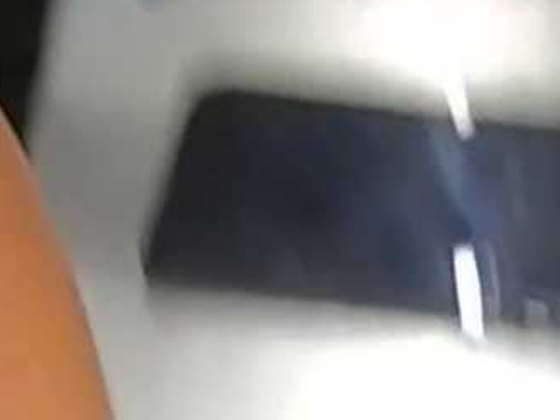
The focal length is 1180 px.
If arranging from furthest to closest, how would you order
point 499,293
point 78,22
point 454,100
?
1. point 78,22
2. point 454,100
3. point 499,293

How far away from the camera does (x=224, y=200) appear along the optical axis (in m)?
0.373

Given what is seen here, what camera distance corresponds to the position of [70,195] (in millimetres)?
372

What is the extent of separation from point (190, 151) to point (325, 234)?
5.3 centimetres

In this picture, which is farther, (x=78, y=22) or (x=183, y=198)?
(x=78, y=22)

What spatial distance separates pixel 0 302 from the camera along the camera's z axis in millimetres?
307

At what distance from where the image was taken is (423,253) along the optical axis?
356 millimetres

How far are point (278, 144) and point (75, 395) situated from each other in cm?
11.6

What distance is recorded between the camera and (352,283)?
0.356 metres

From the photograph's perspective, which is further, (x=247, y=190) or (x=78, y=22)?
(x=78, y=22)

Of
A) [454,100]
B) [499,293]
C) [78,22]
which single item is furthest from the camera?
[78,22]

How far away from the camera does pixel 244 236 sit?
367 mm

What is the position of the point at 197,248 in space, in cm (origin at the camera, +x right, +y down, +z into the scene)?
(-2.6, 1.2, 36.6)

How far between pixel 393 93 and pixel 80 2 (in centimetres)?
12.1

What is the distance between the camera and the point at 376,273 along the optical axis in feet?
1.168

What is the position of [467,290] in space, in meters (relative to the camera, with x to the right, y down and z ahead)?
(0.055, 0.024, 0.348)

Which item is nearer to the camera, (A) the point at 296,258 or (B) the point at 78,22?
(A) the point at 296,258

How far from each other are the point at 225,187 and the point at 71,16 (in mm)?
95

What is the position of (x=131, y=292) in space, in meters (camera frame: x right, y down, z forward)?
(-0.045, 0.025, 0.362)

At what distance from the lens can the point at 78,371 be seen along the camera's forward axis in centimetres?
30.4

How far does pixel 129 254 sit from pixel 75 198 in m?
0.026

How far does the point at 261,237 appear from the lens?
0.366m
